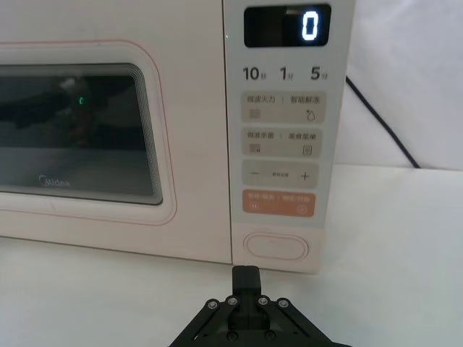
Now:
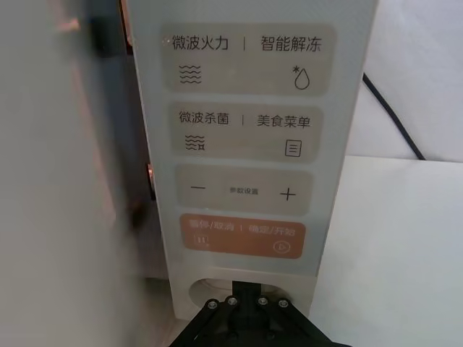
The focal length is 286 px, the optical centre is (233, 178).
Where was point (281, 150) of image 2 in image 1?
[301, 151]
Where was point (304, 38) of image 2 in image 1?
[311, 97]
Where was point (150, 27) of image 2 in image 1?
[237, 92]
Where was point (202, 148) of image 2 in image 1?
[258, 151]
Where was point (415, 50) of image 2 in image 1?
[404, 82]
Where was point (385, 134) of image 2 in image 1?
[385, 147]
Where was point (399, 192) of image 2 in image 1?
[395, 192]
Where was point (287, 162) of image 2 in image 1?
[304, 157]
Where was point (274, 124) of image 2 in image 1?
[297, 137]
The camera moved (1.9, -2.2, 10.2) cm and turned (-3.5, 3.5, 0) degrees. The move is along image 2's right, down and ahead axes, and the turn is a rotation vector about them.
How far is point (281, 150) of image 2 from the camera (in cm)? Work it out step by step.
In image 1: (301, 151)
Lens distortion: small
Corrected for the turn = (301, 151) rotated by (3.5, -3.5, 0) degrees = (283, 134)
Shift in y = 134 - 150 = -16 px
Pixels from centre = 134 - 178 = -44 px
Depth = (focal length * move down - pixels from centre * move ahead) / shift = (286 * (-2.2) - (-44) * 10.2) / (-16) = (-629.2 - (-448.8)) / (-16) = -180.4 / (-16) = 11.3 cm
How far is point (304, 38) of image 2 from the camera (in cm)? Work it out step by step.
In image 1: (311, 97)
Lens distortion: small
Corrected for the turn = (311, 97) rotated by (3.5, -3.5, 0) degrees = (294, 79)
Shift in y = 79 - 38 = 41 px
Pixels from centre = 79 - 178 = -99 px
Depth = (focal length * move down - pixels from centre * move ahead) / shift = (286 * (-2.2) - (-99) * 10.2) / 41 = (-629.2 - (-1009.8)) / 41 = 380.6 / 41 = 9.3 cm
